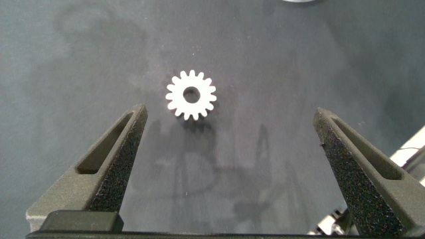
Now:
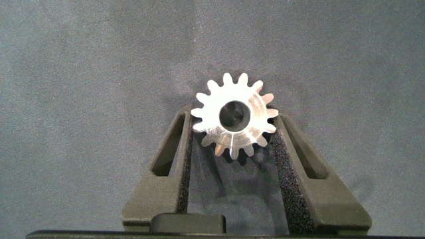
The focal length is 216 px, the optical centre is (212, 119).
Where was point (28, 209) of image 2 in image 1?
[71, 155]
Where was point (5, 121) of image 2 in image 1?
[64, 93]
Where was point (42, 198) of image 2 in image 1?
[81, 148]
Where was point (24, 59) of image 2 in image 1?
[84, 54]
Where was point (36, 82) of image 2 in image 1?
[89, 69]
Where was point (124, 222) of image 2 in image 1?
on the gripper
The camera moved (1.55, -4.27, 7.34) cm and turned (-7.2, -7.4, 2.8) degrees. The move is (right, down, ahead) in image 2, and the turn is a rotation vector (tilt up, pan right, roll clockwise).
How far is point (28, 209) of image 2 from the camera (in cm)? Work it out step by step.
In image 1: (71, 155)
Lens distortion: small
Corrected for the turn = (71, 155) rotated by (7.2, 7.4, -2.8) degrees = (111, 132)
Disparity in x = 111 - 28 = 83 px
Pixels from centre = 111 - 212 = -101 px
Depth = (focal length * move right - pixels from centre * move ahead) / disparity = (216 * 1.55 - (-101) * 7.34) / 83 = (334.8 - (-741.34)) / 83 = 1076.14 / 83 = 13.0 cm
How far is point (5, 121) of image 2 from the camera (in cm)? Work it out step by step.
In image 1: (64, 93)
Lens distortion: small
Corrected for the turn = (64, 93) rotated by (7.2, 7.4, -2.8) degrees = (98, 74)
Disparity in x = 98 - 5 = 93 px
Pixels from centre = 98 - 212 = -114 px
Depth = (focal length * move right - pixels from centre * move ahead) / disparity = (216 * 1.55 - (-114) * 7.34) / 93 = (334.8 - (-836.76)) / 93 = 1171.56 / 93 = 12.6 cm
